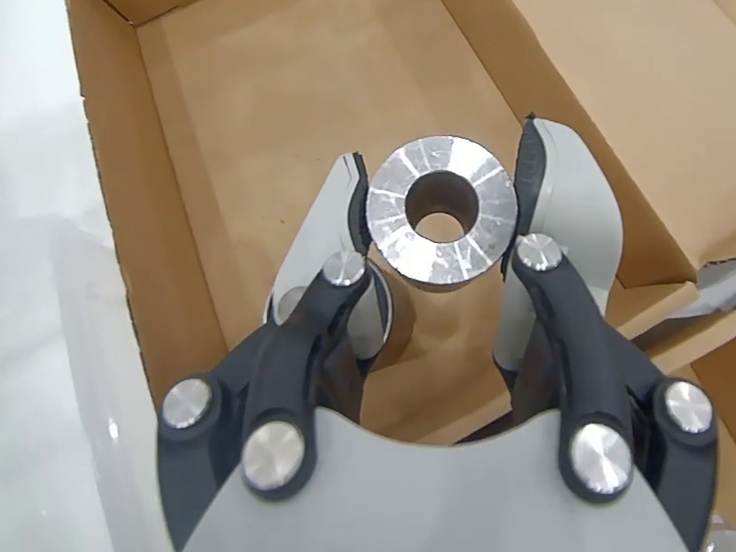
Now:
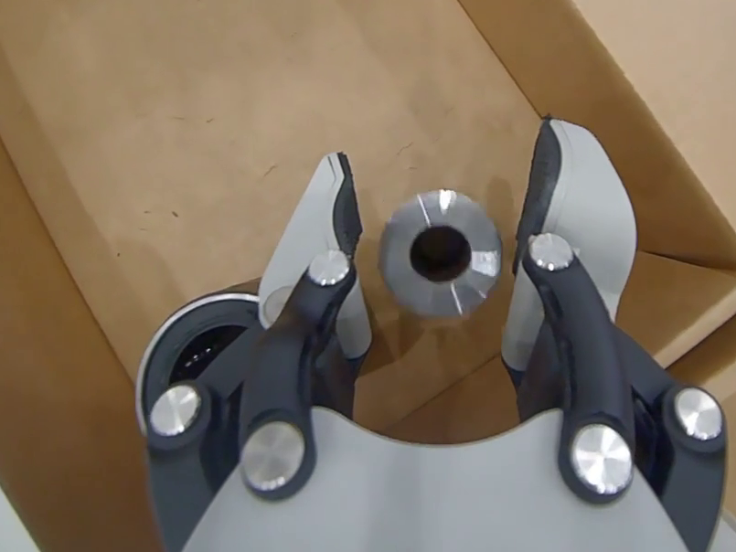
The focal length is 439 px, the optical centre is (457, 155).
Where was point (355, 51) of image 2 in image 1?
[426, 123]
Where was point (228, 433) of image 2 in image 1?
on the gripper
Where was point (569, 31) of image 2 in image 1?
[572, 113]
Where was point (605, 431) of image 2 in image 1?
on the gripper
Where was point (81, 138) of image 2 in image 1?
[227, 163]
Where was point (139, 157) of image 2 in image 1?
[265, 180]
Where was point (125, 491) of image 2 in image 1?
hidden
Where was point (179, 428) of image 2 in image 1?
on the gripper
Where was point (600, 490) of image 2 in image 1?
on the gripper
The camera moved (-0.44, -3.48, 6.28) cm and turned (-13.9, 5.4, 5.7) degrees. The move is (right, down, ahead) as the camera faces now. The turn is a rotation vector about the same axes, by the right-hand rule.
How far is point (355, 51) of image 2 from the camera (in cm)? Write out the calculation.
In image 1: (426, 123)
Lens distortion: small
Corrected for the turn = (426, 123) rotated by (13.9, -5.4, -5.7) degrees = (373, 16)
Shift in y = 16 - 51 = -35 px
Pixels from centre = 16 - 155 = -139 px
Depth = (focal length × move down - pixels from centre × move ahead) / shift = (439 × (-3.48) - (-139) × 6.28) / (-35) = (-1527.72 - (-872.92)) / (-35) = -654.8 / (-35) = 18.7 cm
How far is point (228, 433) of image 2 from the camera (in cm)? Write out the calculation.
In image 1: it moves with the camera, so can't triangulate
Depth ≈ 6.9 cm
